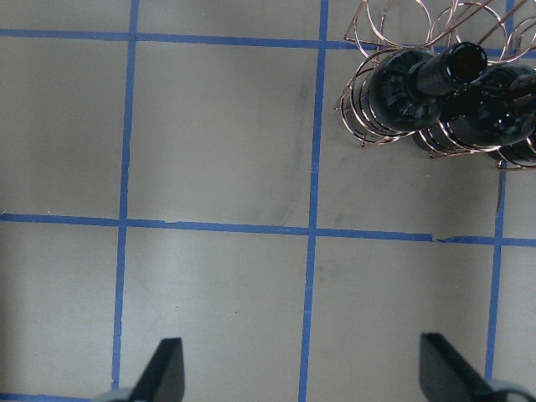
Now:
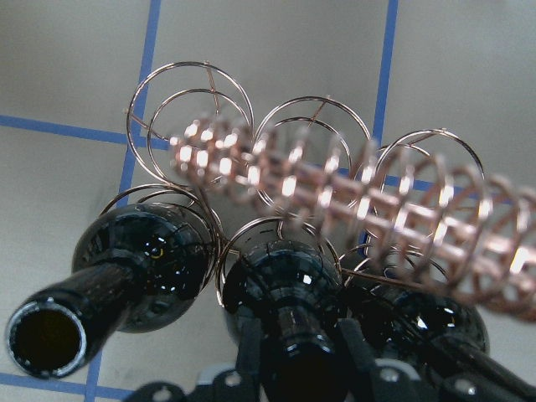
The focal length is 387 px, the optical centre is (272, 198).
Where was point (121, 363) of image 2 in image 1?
[331, 210]
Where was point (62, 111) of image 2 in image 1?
[267, 28]
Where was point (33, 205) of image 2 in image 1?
[254, 101]
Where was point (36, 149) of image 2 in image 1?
[251, 59]
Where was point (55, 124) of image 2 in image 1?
[263, 38]
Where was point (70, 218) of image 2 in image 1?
[283, 107]
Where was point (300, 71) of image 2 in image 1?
out of view
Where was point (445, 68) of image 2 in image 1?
out of view
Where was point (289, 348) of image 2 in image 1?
moved
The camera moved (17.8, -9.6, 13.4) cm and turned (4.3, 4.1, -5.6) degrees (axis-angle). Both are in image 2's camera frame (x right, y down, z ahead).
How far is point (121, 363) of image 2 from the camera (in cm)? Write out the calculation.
Match in image 1: (331, 210)
Lens distortion: small
Without the rotation = (331, 210) rotated by (-4.3, -4.1, 5.6) degrees = (300, 243)
Shift in x = 300 - 121 = 179 px
Pixels from centre = 300 - 272 = 28 px
Depth = (focal length × move right - pixels from centre × move ahead) / shift = (387 × 17.8 - 28 × 13.4) / 179 = (6888.6 - 375.2) / 179 = 6513.4 / 179 = 36.4 cm
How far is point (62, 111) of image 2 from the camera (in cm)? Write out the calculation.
Match in image 1: (267, 28)
Lens distortion: small
Without the rotation = (267, 28) rotated by (-4.3, -4.1, 5.6) degrees = (255, 60)
Shift in x = 255 - 62 = 193 px
Pixels from centre = 255 - 272 = -17 px
Depth = (focal length × move right - pixels from centre × move ahead) / shift = (387 × 17.8 - (-17) × 13.4) / 193 = (6888.6 - (-227.8)) / 193 = 7116.4 / 193 = 36.9 cm
